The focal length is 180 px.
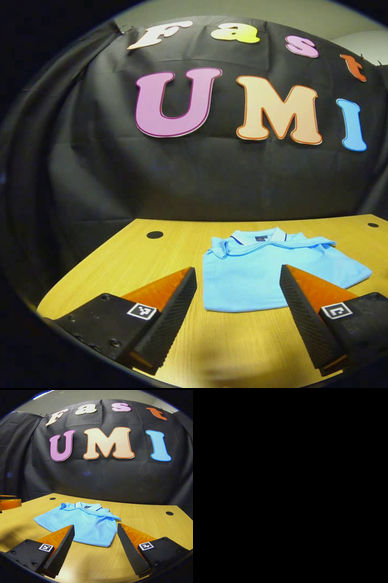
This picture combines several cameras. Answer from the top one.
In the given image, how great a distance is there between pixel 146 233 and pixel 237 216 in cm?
33.2

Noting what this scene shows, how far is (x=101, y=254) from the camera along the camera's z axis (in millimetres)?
396

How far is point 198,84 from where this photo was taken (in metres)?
0.51

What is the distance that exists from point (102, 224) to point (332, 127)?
1044 millimetres

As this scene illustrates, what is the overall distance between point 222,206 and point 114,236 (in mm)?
402

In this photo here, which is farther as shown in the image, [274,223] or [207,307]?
[274,223]

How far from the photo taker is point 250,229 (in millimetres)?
541

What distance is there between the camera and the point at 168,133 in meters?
0.57

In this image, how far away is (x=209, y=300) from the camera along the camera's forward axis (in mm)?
229

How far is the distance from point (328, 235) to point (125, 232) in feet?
2.20

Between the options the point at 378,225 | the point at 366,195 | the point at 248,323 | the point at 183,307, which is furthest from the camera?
the point at 366,195

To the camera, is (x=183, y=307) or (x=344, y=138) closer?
(x=183, y=307)

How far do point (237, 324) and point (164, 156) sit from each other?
571mm

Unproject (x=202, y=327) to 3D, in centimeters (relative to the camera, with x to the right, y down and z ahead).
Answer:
(-0.5, 20.8, 17.3)

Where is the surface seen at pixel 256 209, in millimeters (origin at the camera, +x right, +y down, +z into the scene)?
(225, 66, 596)

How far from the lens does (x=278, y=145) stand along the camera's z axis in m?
0.52

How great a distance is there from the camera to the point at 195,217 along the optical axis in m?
0.64

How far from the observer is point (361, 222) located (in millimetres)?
431

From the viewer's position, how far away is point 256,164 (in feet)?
1.80

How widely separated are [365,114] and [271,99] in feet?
1.72

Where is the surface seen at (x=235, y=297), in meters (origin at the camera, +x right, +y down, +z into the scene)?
(0.057, 0.194, 0.232)

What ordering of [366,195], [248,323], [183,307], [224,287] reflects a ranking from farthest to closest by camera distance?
[366,195] → [224,287] → [248,323] → [183,307]
